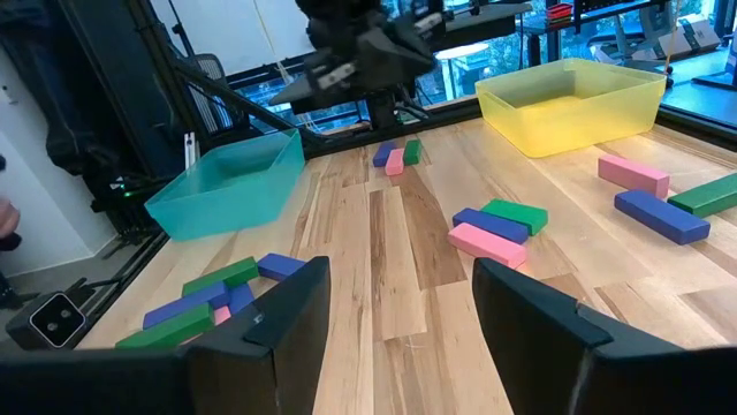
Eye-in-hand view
<question>can u tell if the pink block located at <630, 174> is left or right of gripper</question>
<answer>Going by the photo, right.</answer>
<question>The green block located at <709, 197>, left of the hand or right of it?</question>
<answer>Confirmed: right.</answer>
<question>gripper pushed 10 centimeters where it points... still short of the blue block located at <682, 226>? Yes or no?</question>
<answer>Yes</answer>
<question>How far do I shift left or right to line up with the blue block located at <682, 226> in centimetres? Roughly is fine.</question>
<answer>It comes to 24 centimeters to the right.</answer>
<question>Please tell me the depth of the green block located at <709, 197> as seen from the camera. Report lengths in centimetres. Roughly is fine.</question>
<answer>Looks like 32 centimeters.</answer>
<question>How much further along its pointing direction must the tool tip go to reach the level of the pink block located at <630, 174> in centimetres? Roughly is fine.</question>
<answer>I'd say 27 centimeters.</answer>
